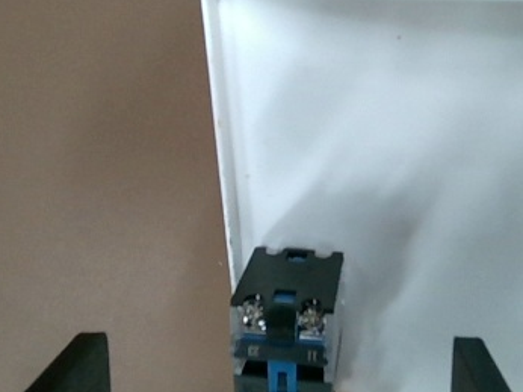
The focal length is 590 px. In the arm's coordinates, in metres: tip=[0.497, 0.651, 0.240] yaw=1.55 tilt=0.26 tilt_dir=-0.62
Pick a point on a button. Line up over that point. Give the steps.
Button: at (285, 380)
Going straight down, the gripper lands at: (292, 328)
Offset right in the image ≈ -0.004 m
Offset up in the image ≈ -0.020 m
Image right, in the arm's axes = (cos(yaw), sin(yaw)) = (cos(1.55), sin(1.55)) = (0.021, 1.000)
Image up, in the arm's axes = (-sin(yaw), cos(yaw)) = (-1.000, 0.021)
Move = offset right × image right + offset up × image up = -0.004 × (0.021, 1.000) + (-0.020) × (-1.000, 0.021) = (0.020, -0.004) m
New position = tip + move = (0.497, 0.651) + (0.020, -0.004) = (0.517, 0.647) m
Distance to move = √(0.020² + (-0.004)²) = 0.02040 m
Lined up before the move (within 0.02 m)? 0.02040 ≥ 0.02, so no
